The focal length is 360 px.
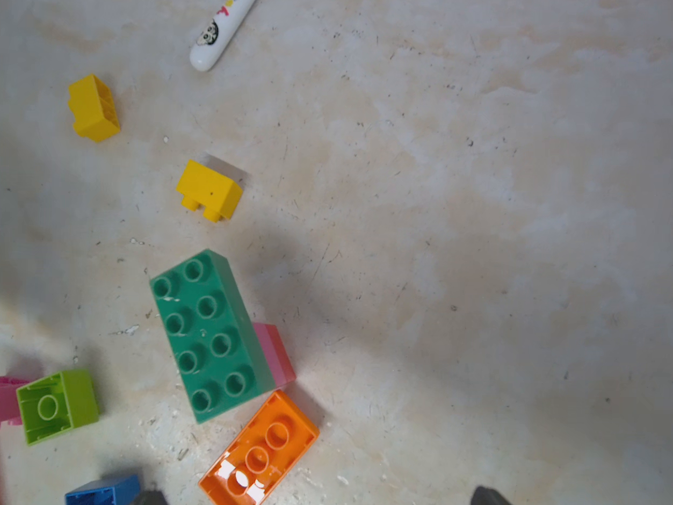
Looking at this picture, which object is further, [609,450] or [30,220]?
[30,220]

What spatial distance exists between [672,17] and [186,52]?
270 millimetres

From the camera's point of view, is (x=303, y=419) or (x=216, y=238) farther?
(x=216, y=238)

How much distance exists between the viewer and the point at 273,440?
18.0 cm

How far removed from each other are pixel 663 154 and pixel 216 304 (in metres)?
0.225

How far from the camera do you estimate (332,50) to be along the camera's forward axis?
22.9 centimetres

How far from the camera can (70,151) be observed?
0.243 metres

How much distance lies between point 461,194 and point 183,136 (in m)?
0.171

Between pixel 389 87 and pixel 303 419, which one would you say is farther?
pixel 389 87

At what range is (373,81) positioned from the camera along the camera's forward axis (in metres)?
0.222

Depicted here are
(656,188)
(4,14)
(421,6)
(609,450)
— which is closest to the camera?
(609,450)

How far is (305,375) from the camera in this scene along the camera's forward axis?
0.194 metres

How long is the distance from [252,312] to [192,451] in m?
0.081

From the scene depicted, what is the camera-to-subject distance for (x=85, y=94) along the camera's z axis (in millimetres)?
230

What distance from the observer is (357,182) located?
8.33 inches

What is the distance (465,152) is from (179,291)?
16.2cm

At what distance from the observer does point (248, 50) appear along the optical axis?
237mm

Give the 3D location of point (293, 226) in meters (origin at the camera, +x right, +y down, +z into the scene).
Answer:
(-0.026, -0.013, 0.212)

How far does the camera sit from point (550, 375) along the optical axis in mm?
179

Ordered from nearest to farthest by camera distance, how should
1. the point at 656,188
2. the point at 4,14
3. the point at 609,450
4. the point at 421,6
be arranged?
the point at 609,450, the point at 656,188, the point at 421,6, the point at 4,14

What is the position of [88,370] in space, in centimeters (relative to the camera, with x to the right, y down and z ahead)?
(-15.4, 6.9, 21.1)

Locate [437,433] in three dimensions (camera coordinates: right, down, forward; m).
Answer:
(0.051, 0.087, 0.179)

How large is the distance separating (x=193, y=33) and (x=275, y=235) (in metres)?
0.140
